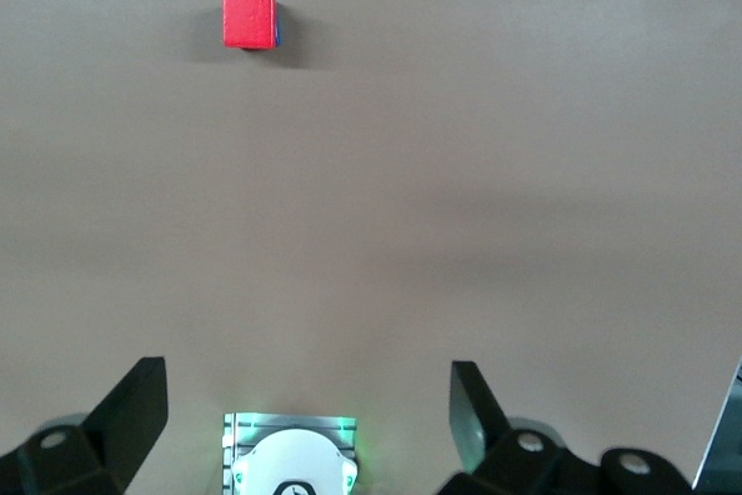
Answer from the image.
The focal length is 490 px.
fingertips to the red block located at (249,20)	40 cm
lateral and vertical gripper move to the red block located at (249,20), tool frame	8 cm to the left; 20 cm up
